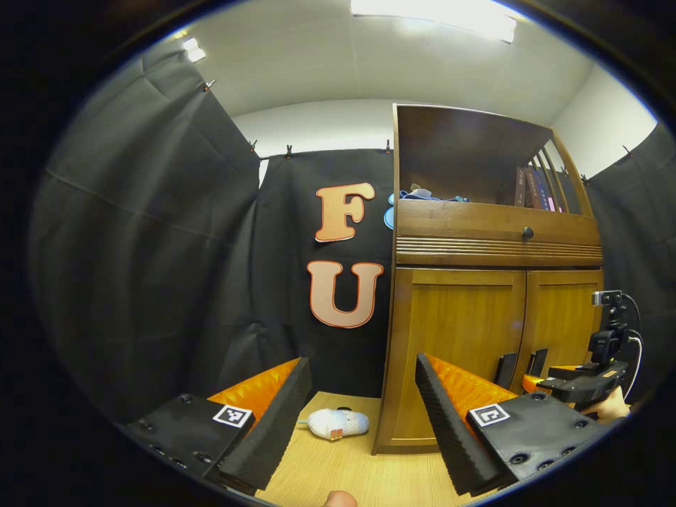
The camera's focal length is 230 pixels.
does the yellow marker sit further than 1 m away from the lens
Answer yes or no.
This photo doesn't show any yellow marker.
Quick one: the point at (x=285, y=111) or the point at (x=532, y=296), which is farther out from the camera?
The point at (x=285, y=111).
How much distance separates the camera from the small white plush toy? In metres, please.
0.481 m.
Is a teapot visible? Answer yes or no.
No.
